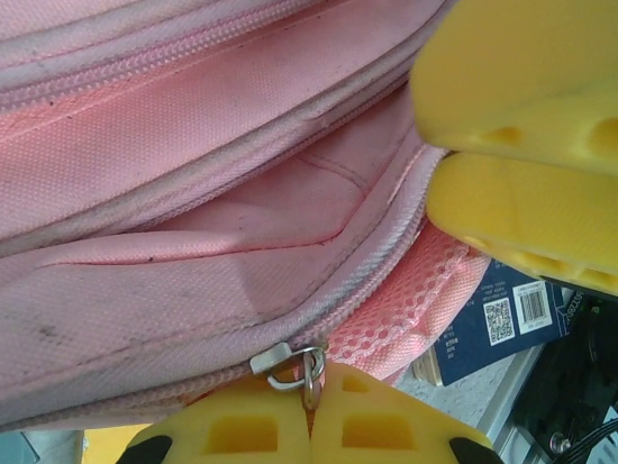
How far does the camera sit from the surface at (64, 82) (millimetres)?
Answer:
Approximately 75 mm.
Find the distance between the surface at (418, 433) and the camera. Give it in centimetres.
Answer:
Estimated at 6.5 cm.
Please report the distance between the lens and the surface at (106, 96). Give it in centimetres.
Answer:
It's 8.2 cm away.
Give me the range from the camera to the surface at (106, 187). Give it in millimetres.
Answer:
It's roughly 79 mm from the lens.
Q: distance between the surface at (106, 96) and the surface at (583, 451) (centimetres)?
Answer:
35.2 cm or so.
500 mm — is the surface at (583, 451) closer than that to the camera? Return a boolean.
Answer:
True
